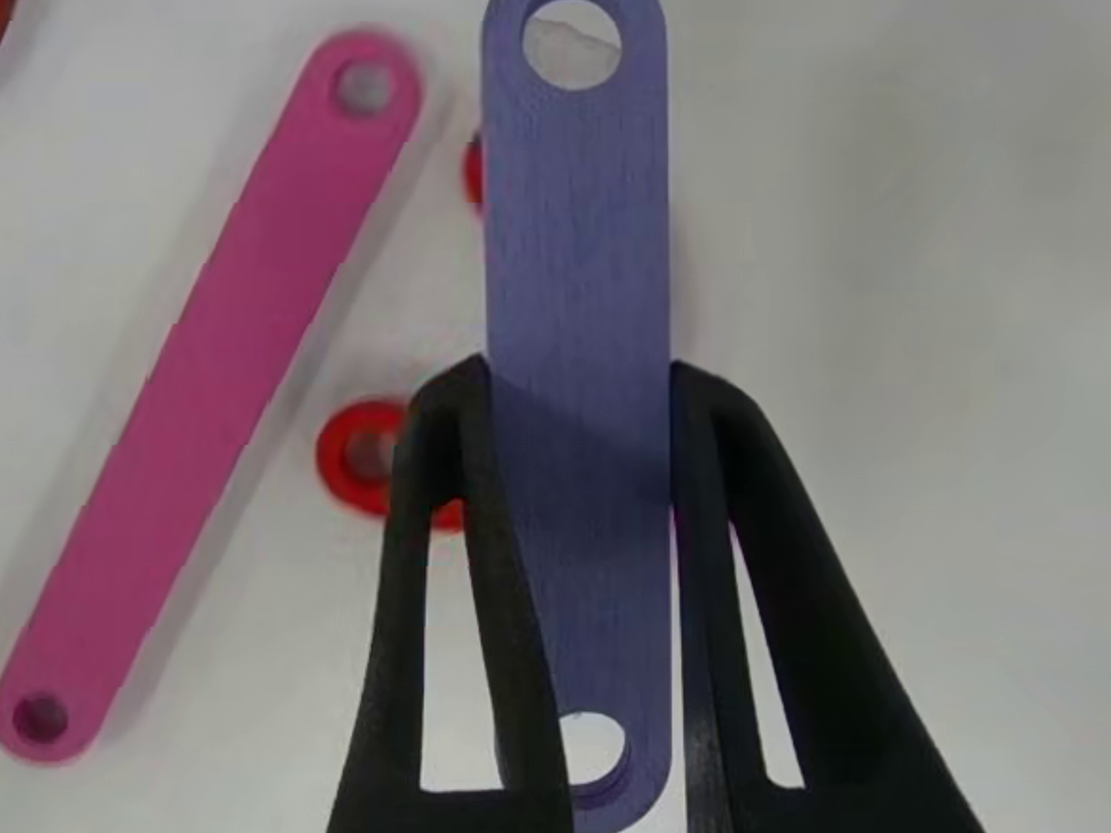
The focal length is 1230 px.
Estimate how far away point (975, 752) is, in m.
0.220
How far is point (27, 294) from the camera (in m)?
0.194
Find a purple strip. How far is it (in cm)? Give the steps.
Pixel: (578, 214)
Endpoints: (491, 394), (669, 391)
Span in the image = √((669 − 491)² + (394 − 391)²) = 178 px
Real span ≈ 1.8 cm
Depth = focal length × real span / span in the image = 1230 × 1.8 / 178 = 12.4 cm
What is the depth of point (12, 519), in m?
0.200
